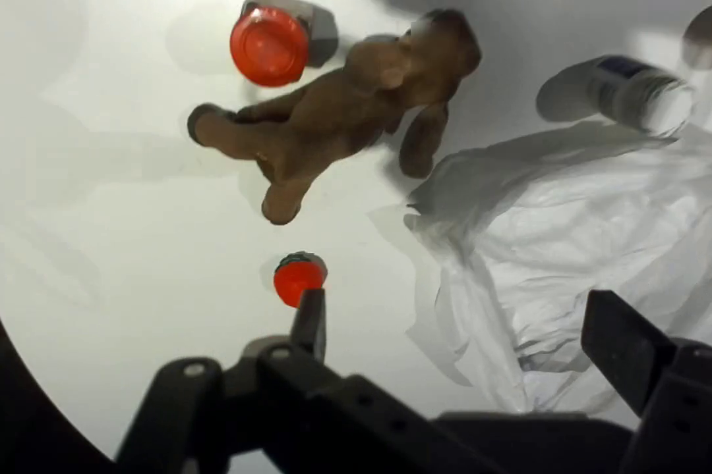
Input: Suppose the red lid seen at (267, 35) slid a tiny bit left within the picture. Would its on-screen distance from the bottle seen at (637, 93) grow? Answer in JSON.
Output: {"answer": "yes"}
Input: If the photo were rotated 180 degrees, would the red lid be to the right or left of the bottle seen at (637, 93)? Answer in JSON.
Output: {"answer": "right"}
